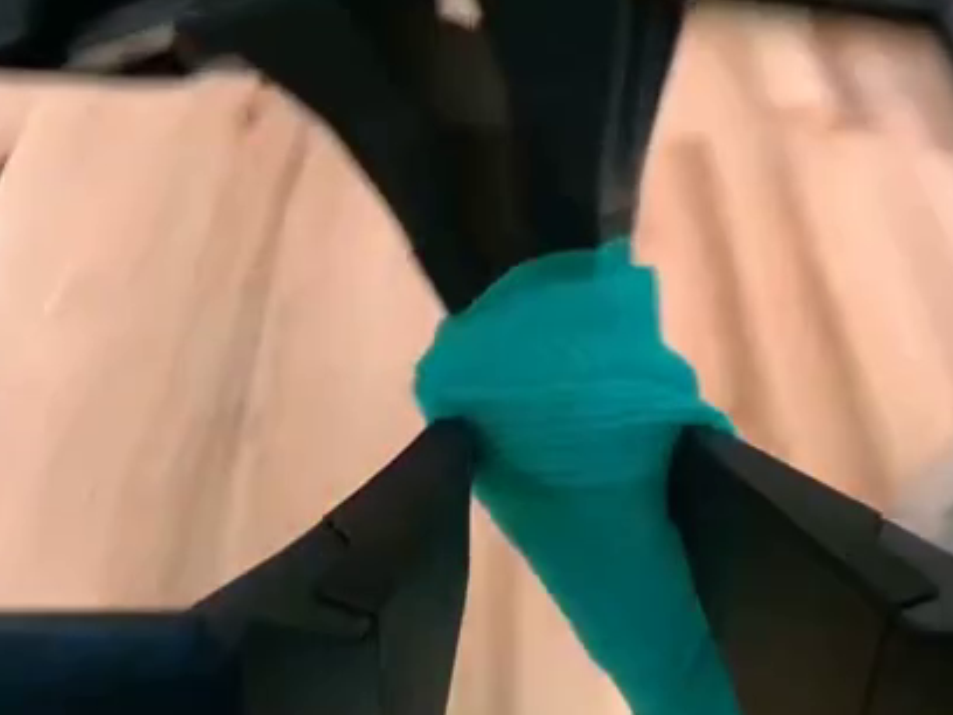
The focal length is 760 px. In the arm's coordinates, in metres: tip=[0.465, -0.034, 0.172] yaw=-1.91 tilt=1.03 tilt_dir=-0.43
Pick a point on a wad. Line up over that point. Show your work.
Wad: at (566, 515)
Going straight down, the gripper lands at: (575, 464)
Error right in the picture: about -0.001 m
Error up in the picture: about -0.008 m
Picture right, in the arm's axes = (cos(yaw), sin(yaw)) = (cos(-1.91), sin(-1.91)) = (-0.333, -0.943)
Picture up, in the arm's axes = (-sin(yaw), cos(yaw)) = (0.943, -0.333)
Move = error right * picture right + error up * picture up = -0.001 * (-0.333, -0.943) + (-0.008) * (0.943, -0.333) = (-0.007, 0.004) m
Target = tip + move = (0.465, -0.034) + (-0.007, 0.004) = (0.458, -0.030) m
Distance to move = sqrt((-0.007)^2 + 0.004^2) = 0.008 m
Lined up before the move (within 0.02 m)? 0.008 < 0.02, so yes
